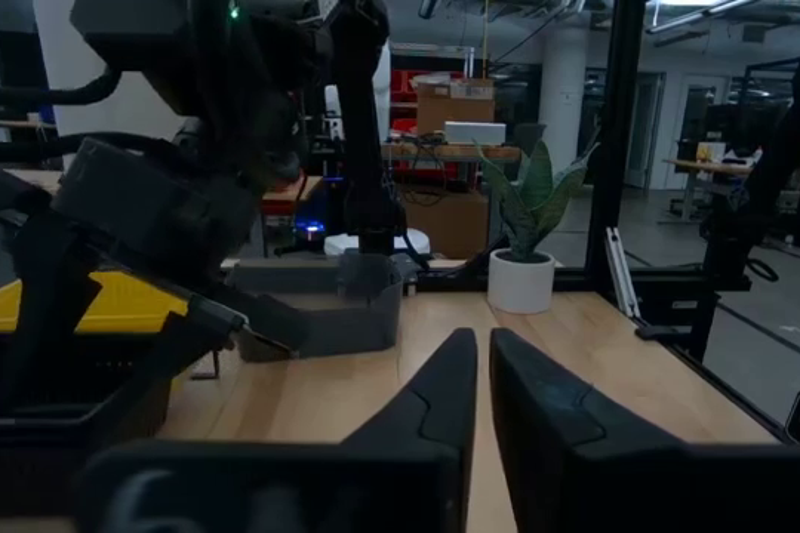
From which side should air be blown at the black basket at pixel (x=61, y=401) to move it toward the photo's middle, right or left?
left
In a top-bottom mirrored copy of this photo, which side shows the yellow basket at pixel (x=147, y=302), left or right?
left
